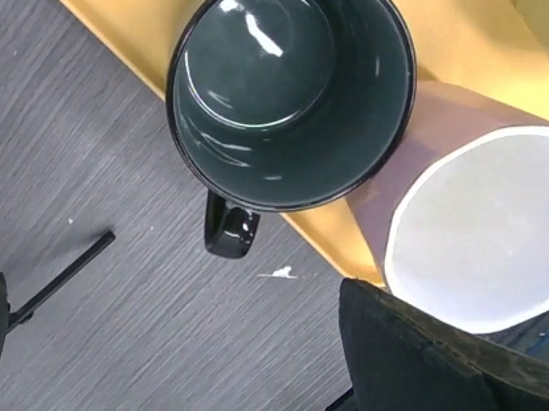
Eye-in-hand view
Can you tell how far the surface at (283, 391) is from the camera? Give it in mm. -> 387 millimetres
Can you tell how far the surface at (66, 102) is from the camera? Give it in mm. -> 280 millimetres
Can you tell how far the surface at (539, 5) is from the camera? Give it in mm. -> 272 millimetres
